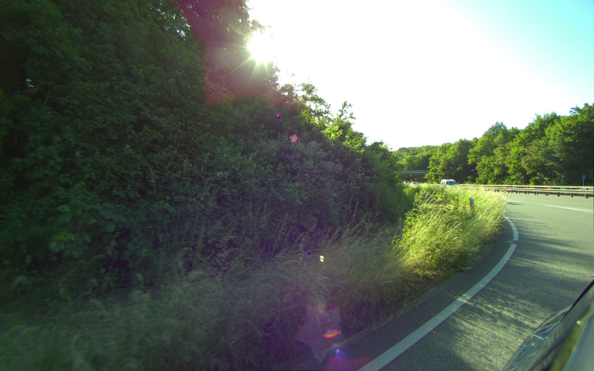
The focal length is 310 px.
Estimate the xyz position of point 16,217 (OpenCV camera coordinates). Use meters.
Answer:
(-4.49, 0.56, 4.98)

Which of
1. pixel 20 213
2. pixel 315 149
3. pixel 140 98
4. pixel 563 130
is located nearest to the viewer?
pixel 20 213

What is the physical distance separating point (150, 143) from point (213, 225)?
7.07 ft

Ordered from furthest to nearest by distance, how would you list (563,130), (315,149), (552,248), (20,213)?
(563,130) → (315,149) → (552,248) → (20,213)

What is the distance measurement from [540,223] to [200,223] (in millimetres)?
12243

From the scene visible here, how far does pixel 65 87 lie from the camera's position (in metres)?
5.46

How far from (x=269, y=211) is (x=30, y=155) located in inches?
167

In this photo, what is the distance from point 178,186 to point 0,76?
3.88 m

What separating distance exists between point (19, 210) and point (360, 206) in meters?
8.37

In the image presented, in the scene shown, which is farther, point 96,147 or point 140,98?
point 140,98

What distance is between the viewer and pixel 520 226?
1105cm

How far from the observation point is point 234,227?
20.1 feet

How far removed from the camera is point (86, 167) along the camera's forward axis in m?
5.30

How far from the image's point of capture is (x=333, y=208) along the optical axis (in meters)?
8.38

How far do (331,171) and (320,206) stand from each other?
2554mm

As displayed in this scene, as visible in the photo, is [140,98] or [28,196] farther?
[140,98]

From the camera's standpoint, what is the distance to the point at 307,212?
8178mm

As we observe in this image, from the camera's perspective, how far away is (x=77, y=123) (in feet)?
17.9

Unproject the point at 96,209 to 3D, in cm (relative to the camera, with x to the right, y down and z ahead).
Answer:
(-316, 43, 495)

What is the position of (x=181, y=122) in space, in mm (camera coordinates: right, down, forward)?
(-2377, -1220, 6514)

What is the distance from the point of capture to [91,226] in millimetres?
4600

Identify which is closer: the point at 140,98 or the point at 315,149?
the point at 140,98

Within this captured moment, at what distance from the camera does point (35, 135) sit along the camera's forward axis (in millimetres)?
5081
